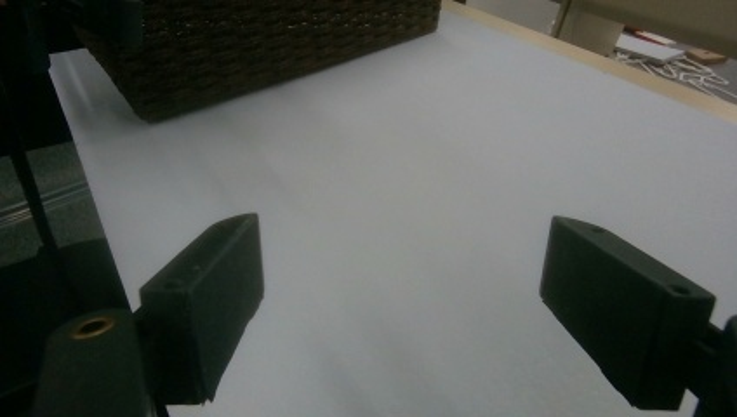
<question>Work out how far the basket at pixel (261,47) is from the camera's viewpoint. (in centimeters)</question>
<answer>36.5</answer>
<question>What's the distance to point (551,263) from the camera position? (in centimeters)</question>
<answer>9.4</answer>
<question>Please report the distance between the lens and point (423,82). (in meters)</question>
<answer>0.402</answer>
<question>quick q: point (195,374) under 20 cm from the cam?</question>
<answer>Yes.</answer>
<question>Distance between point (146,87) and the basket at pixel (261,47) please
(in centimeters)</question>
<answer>11.0</answer>
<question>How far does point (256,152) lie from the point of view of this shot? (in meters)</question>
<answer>0.316</answer>
